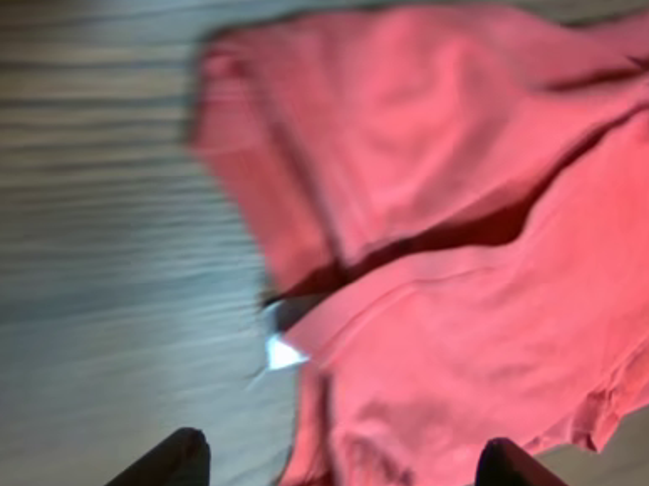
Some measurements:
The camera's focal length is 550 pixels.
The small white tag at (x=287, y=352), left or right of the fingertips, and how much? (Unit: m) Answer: For the small white tag at (x=287, y=352): 0.022 m left.
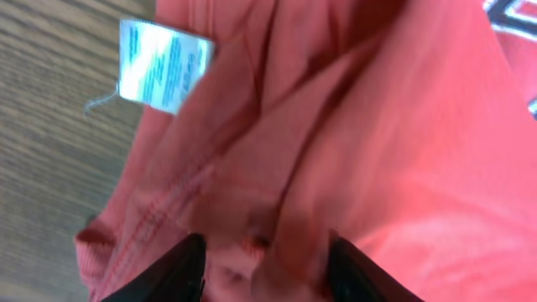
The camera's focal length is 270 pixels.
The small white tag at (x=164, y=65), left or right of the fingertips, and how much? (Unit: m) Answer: For the small white tag at (x=164, y=65): 0.042 m left.
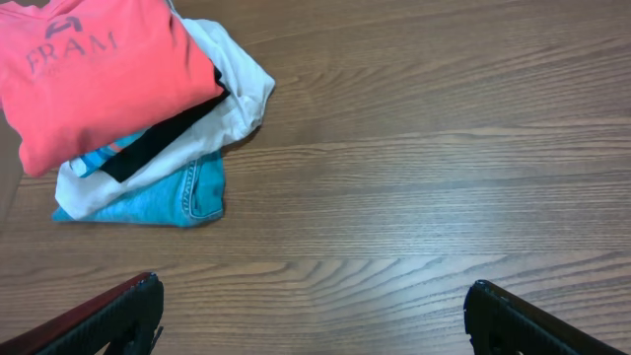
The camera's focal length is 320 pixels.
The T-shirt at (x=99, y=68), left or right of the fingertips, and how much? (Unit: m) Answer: For the T-shirt at (x=99, y=68): 0.224 m left.
